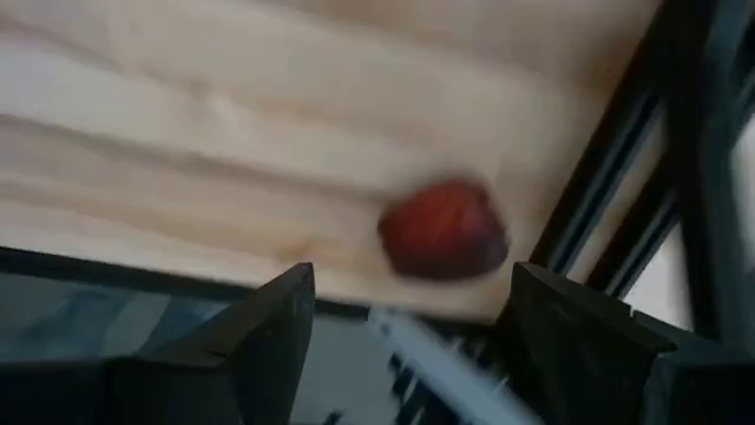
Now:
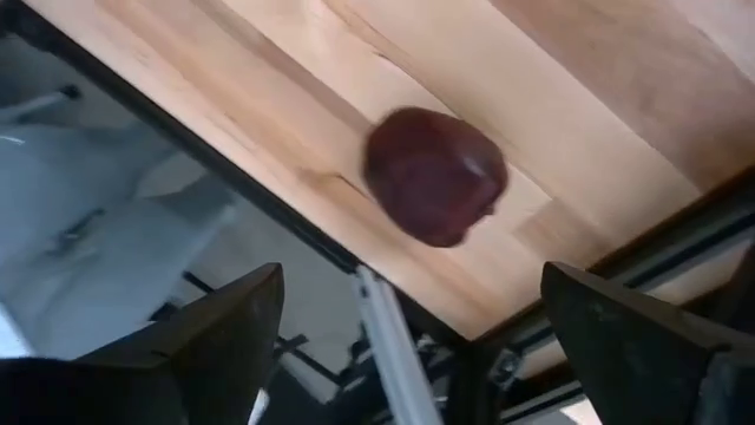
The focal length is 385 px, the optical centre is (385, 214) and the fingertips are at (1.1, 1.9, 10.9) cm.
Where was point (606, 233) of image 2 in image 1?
[551, 177]
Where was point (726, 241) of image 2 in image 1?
[645, 127]
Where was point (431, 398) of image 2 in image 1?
[495, 387]
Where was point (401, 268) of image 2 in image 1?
[411, 292]
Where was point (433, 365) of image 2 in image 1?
[478, 357]
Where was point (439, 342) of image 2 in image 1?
[469, 338]
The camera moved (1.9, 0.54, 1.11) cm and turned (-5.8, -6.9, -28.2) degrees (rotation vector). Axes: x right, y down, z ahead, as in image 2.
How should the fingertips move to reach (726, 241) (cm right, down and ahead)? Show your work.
Same point in image 1: (645, 127)
Lens distortion: small
With the camera's turn undone = (645, 127) rotated by (5.8, 6.9, 28.2) degrees = (743, 238)
Parallax in x = 743 - 726 = 17 px
Pixels from centre = 743 - 385 = 358 px
Depth = (focal length * move right - pixels from centre * move ahead) / parallax = (385 * 1.9 - 358 * 1.11) / 17 = (731.5 - 397.38) / 17 = 334.12 / 17 = 19.7 cm
Right of the camera ~ 17.7 cm
Down from the camera ~ 1.4 cm
Offset = (right, down, depth) - fingertips = (17.7, 1.4, 19.7) - (1.1, 1.9, 10.9) = (16.6, -0.5, 8.8) cm
Between the fingers? no
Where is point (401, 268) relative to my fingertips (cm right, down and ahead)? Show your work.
Same point in image 1: (411, 292)
Lens distortion: small
With the camera's turn undone = (411, 292) rotated by (5.8, 6.9, 28.2) degrees = (425, 268)
Parallax in x = 425 - 401 = 24 px
Pixels from centre = 425 - 385 = 40 px
Depth = (focal length * move right - pixels from centre * move ahead) / parallax = (385 * 1.9 - 40 * 1.11) / 24 = (731.5 - 44.4) / 24 = 687.1 / 24 = 28.6 cm
Right of the camera = (x - centre x) * depth / focal length = (401 - 385) * 28.6 / 385 = 1.2 cm
Down from the camera = (y - centre y) * depth / focal length = (268 - 214) * 28.6 / 385 = 4.0 cm
Offset = (right, down, depth) - fingertips = (1.2, 4.0, 28.6) - (1.1, 1.9, 10.9) = (0.1, 2.1, 17.7) cm
Between the fingers? no
